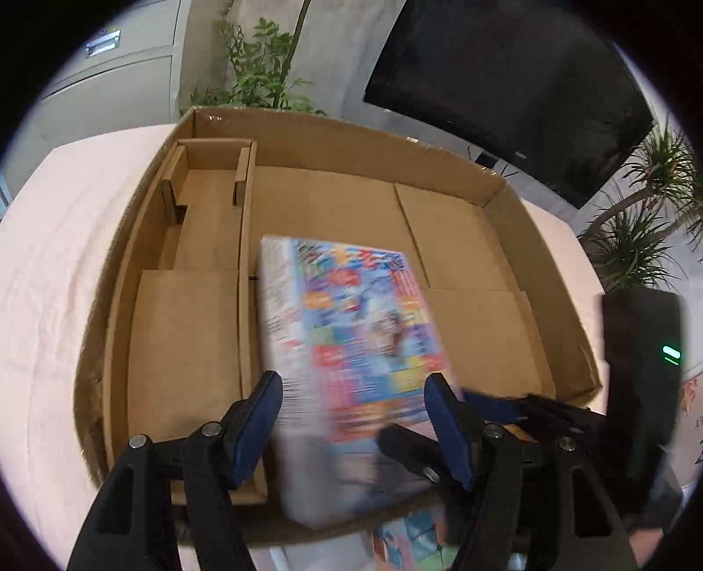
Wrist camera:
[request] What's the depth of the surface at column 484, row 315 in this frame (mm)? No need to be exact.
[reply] About 266 mm.
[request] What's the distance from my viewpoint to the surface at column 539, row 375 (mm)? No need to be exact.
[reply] About 256 mm.
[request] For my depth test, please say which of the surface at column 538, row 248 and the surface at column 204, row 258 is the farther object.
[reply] The surface at column 538, row 248.
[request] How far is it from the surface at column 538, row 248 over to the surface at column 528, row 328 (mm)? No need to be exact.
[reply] About 107 mm.
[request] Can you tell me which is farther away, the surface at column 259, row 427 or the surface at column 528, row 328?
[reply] The surface at column 528, row 328.
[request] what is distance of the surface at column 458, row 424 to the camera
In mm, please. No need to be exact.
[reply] About 78 mm.
